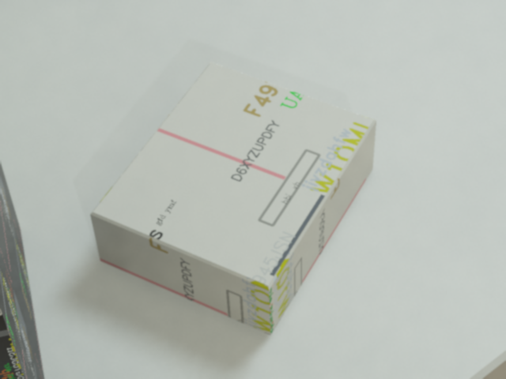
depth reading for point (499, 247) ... 41.1 cm.
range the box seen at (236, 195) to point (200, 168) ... 1.8 cm.
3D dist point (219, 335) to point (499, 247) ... 10.5 cm.
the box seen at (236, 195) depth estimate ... 39.4 cm.
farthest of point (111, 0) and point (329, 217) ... Point (111, 0).
